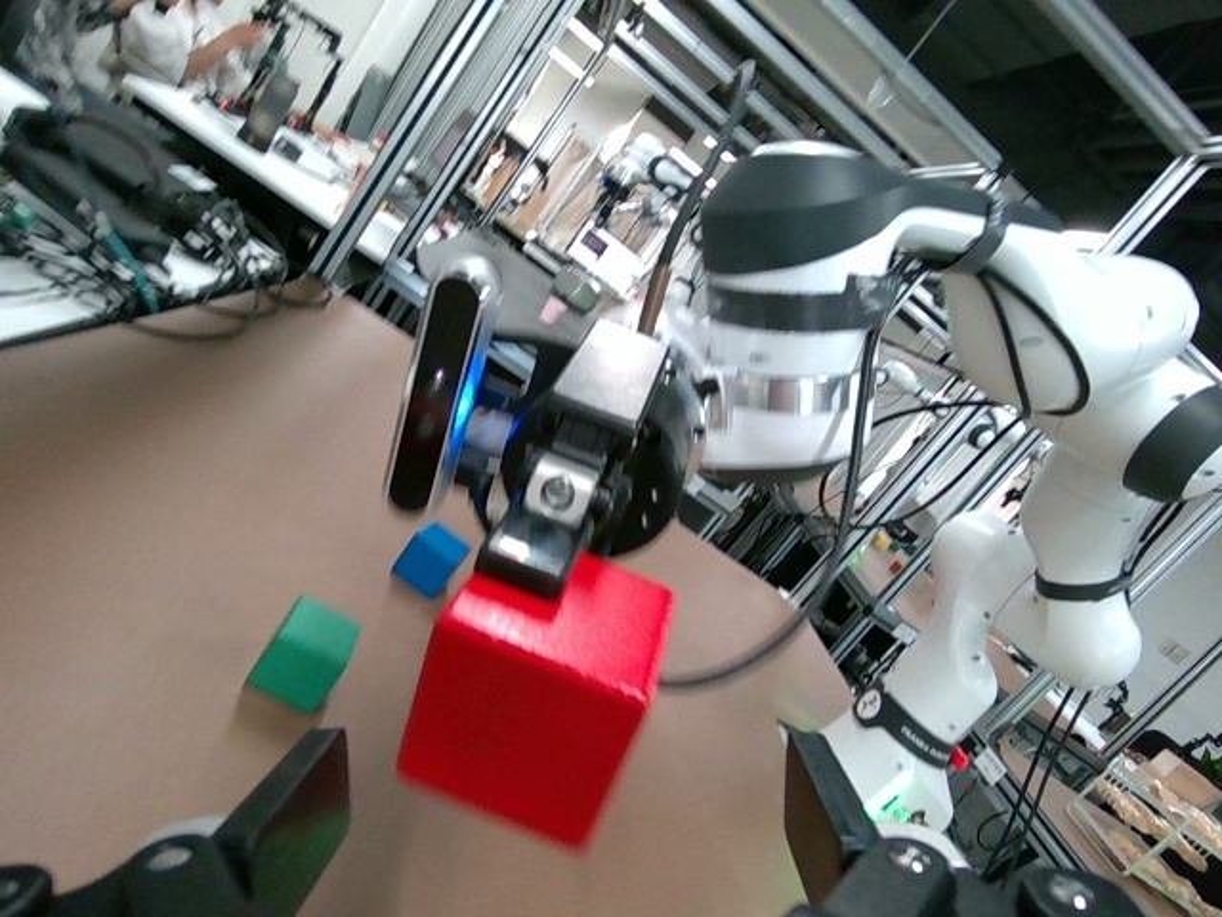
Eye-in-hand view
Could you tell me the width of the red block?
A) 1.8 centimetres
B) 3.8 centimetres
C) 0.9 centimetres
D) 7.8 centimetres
D
